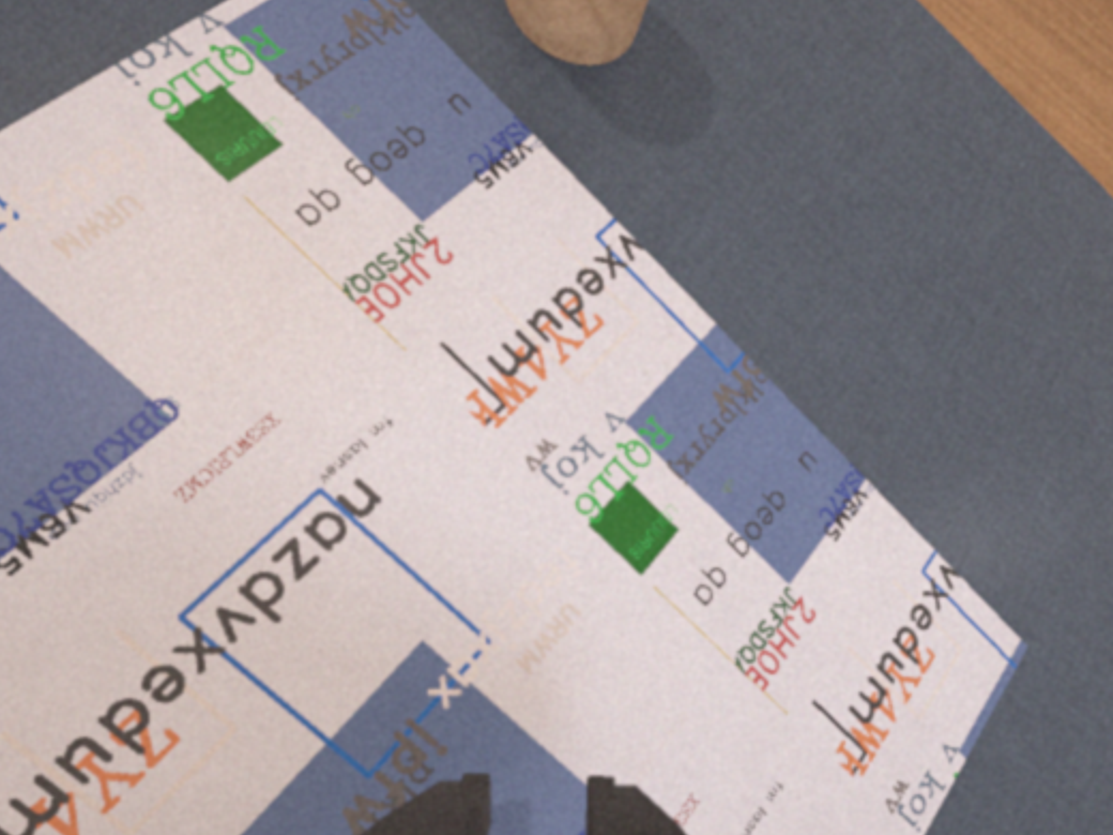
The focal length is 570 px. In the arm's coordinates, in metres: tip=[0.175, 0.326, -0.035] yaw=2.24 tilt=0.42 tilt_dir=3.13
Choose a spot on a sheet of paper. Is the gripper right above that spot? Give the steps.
Sheet of paper: at (377, 525)
Going straight down, the gripper lands at: (514, 749)
Error right in the picture ≈ -0.036 m
Error up in the picture ≈ 0.054 m
Picture right, in the arm's axes = (cos(yaw), sin(yaw)) = (cos(2.24), sin(2.24)) = (-0.620, 0.784)
Picture up, in the arm's axes = (-sin(yaw), cos(yaw)) = (-0.784, -0.620)
Move = error right · picture right + error up · picture up = -0.036 · (-0.620, 0.784) + 0.054 · (-0.784, -0.620) = (-0.020, -0.062) m
New position = tip + move = (0.175, 0.326) + (-0.020, -0.062) = (0.155, 0.264) m
Length of the move = √((-0.020)² + (-0.062)²) = 0.065 m
Lined up (within 0.02 m)? 0.065 ≥ 0.02, so no
